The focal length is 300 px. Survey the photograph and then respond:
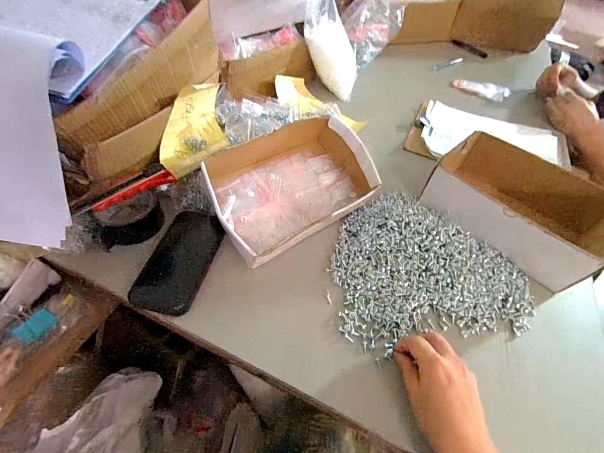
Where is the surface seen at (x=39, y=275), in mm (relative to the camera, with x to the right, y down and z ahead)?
(-384, 72, 443)

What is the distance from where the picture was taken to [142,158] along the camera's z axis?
19.20 inches

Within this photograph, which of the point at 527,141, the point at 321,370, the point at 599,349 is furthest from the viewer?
the point at 527,141

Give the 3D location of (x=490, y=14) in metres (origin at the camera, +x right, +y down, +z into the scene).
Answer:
(0.639, -0.716, 1.010)

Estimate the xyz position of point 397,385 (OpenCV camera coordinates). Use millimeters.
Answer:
(111, 185, 350)

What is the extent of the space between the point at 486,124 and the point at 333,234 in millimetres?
531

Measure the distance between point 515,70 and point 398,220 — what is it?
42.69 inches

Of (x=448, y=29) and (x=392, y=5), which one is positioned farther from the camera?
(x=448, y=29)

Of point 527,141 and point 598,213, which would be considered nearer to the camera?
point 598,213

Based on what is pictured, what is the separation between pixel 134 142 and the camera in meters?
0.461

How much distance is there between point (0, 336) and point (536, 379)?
690 mm

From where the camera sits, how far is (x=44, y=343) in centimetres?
41.5

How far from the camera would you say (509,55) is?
42.75 inches

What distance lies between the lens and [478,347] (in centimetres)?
39.9

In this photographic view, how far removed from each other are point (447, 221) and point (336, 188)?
0.611ft

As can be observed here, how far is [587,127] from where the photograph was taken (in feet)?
2.407

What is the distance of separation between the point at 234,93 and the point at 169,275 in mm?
405

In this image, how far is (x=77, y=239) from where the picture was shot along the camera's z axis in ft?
1.432

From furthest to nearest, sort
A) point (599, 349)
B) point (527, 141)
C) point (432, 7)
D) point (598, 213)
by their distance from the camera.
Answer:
point (432, 7) → point (527, 141) → point (598, 213) → point (599, 349)

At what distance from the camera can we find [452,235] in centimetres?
45.4

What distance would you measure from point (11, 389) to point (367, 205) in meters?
0.563

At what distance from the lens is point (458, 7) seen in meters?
1.004

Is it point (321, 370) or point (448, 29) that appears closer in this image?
point (321, 370)
